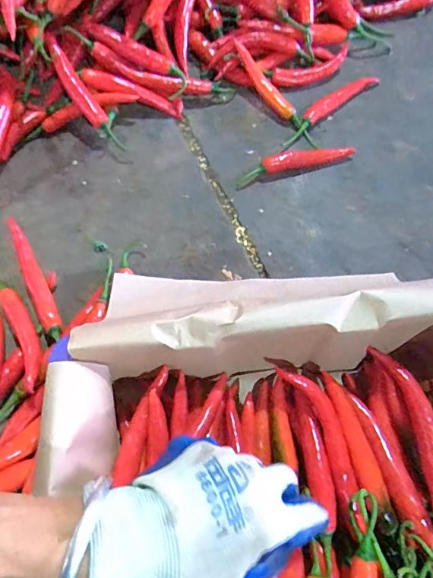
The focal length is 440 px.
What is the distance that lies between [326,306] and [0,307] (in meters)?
0.34

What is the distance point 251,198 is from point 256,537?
35.7 centimetres

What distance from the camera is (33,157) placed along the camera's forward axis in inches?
20.80

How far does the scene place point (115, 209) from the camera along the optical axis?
50.4cm

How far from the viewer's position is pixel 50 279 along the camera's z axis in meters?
0.47

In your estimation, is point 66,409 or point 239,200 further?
point 239,200

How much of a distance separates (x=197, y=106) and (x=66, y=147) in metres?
0.17

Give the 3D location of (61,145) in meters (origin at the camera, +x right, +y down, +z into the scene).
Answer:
(-0.188, -0.173, 0.528)

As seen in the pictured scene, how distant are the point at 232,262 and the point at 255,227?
0.167ft

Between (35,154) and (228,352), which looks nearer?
(228,352)

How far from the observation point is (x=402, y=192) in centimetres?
49.5

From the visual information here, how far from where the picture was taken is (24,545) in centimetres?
22.4

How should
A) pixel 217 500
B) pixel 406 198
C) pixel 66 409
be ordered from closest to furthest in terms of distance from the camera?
1. pixel 217 500
2. pixel 66 409
3. pixel 406 198

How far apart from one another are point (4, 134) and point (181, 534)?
46.9cm

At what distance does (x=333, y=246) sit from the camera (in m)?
0.48

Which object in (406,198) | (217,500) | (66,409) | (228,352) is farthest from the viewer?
(406,198)

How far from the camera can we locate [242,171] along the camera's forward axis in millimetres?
516

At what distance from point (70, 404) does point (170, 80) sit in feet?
1.29

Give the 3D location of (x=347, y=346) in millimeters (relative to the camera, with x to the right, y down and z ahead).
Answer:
(109, 48, 364)

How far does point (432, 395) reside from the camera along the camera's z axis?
0.40 m

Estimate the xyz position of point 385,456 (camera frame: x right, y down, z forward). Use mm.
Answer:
(135, 134, 348)

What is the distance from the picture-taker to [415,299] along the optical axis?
31.3 cm
